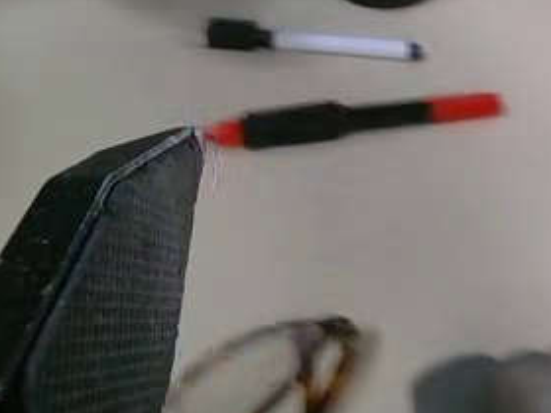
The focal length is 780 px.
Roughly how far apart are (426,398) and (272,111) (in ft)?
0.465

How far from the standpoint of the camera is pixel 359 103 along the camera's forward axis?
339 mm

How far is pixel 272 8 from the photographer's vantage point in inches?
15.91

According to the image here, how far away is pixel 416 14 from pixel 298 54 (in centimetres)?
7.2

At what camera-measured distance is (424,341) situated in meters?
0.241

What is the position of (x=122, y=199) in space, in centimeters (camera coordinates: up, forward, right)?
(0.1, 8.0, -1.5)

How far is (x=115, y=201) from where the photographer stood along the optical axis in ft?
0.255

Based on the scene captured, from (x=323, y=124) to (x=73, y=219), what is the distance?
24.8 cm

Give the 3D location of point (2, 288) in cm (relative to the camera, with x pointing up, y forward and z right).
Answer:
(-0.6, 6.9, -2.2)

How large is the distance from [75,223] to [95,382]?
0.046ft

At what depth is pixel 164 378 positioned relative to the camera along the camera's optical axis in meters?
0.091

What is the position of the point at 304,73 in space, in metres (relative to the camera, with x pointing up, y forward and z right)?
(0.061, 0.357, 0.013)

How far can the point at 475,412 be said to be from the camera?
0.215 meters

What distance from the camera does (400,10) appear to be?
399mm

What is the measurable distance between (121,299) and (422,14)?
1.137ft

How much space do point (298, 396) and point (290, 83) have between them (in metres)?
0.162

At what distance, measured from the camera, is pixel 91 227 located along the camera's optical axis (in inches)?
2.91

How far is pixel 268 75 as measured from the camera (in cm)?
35.8
